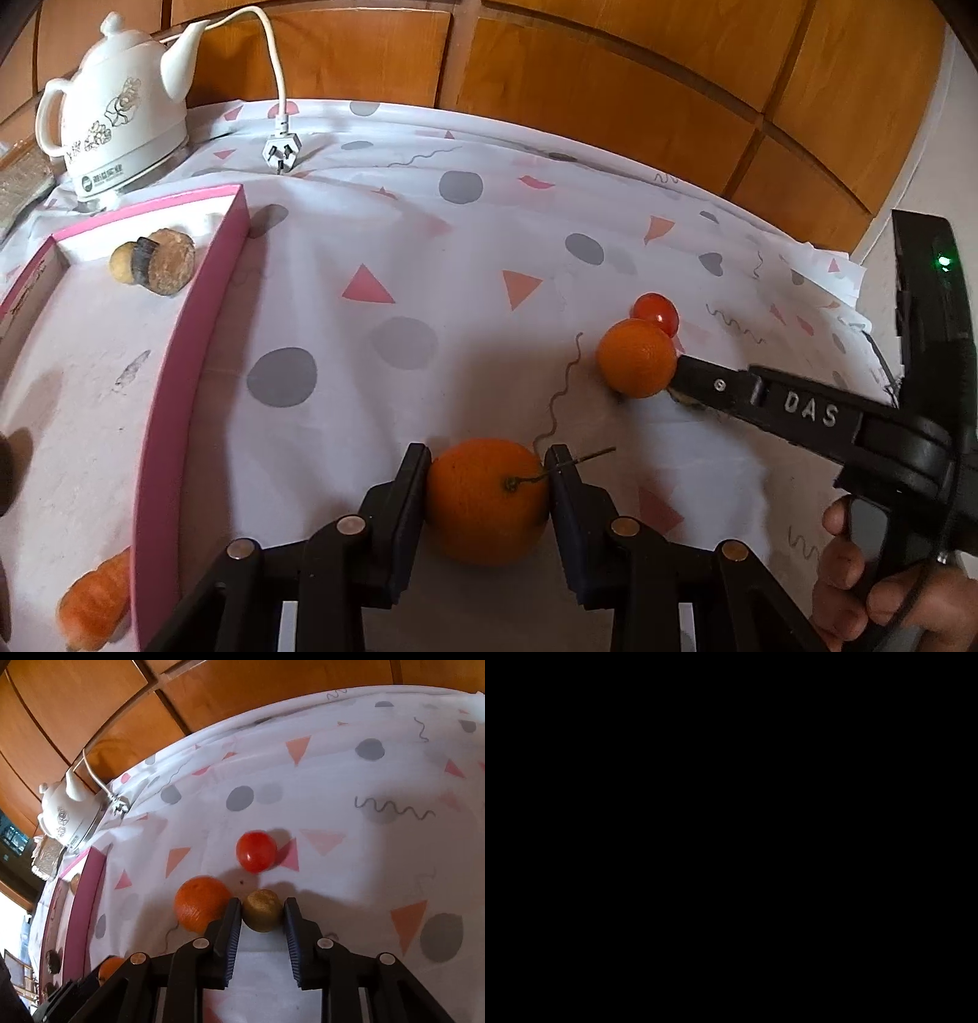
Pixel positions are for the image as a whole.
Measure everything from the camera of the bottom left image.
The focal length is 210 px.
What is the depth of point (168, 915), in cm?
15.4
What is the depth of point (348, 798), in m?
0.156
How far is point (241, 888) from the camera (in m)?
0.147
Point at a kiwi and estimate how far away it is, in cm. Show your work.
Location: (262, 910)
Edge pixels: (262, 888), (262, 932)
Size in the image = 932 - 888 = 44 px
Physical size: about 2.5 cm
Distance from the camera = focal length * physical size / size in the image = 210 * 2.5 / 44 = 11.9 cm
